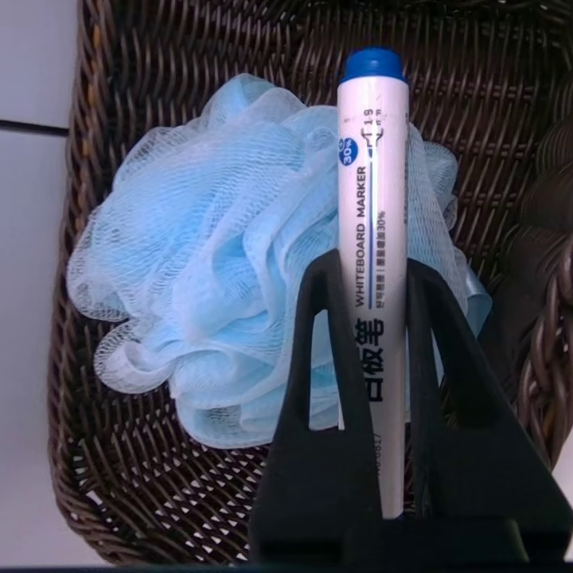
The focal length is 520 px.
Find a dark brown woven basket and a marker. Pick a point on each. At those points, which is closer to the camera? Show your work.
Dark brown woven basket: pixel (562, 84), depth: about 20.2 cm
Marker: pixel (374, 86), depth: about 12.3 cm
Comparison: 12.3 < 20.2
Closer to the camera: marker
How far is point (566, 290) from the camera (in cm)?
12.8
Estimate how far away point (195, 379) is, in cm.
16.3
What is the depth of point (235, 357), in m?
0.159
